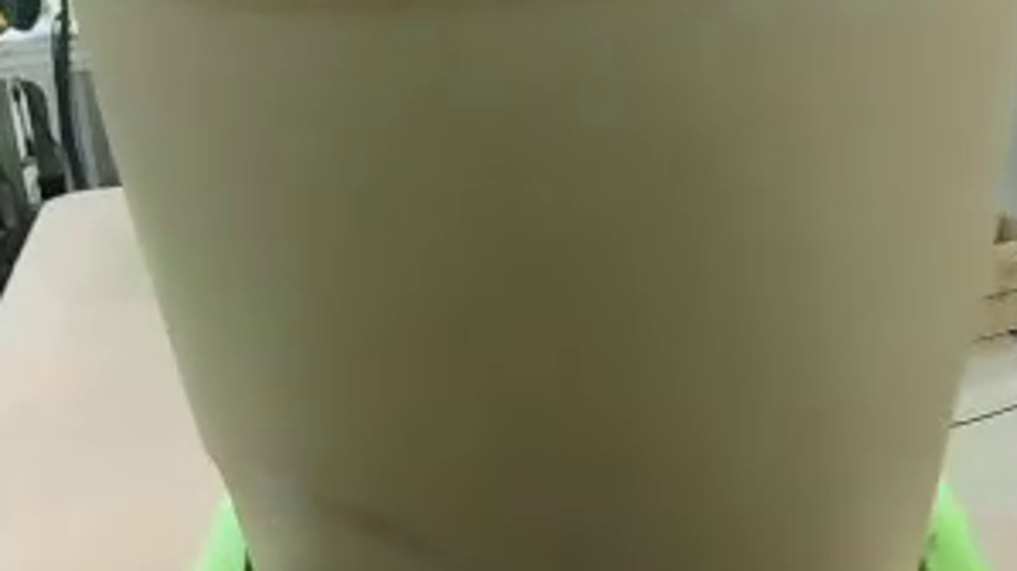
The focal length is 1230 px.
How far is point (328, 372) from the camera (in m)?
0.074
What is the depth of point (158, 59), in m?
0.068
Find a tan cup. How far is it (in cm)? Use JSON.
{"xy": [559, 137], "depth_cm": 6.3}
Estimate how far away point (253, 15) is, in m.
0.063
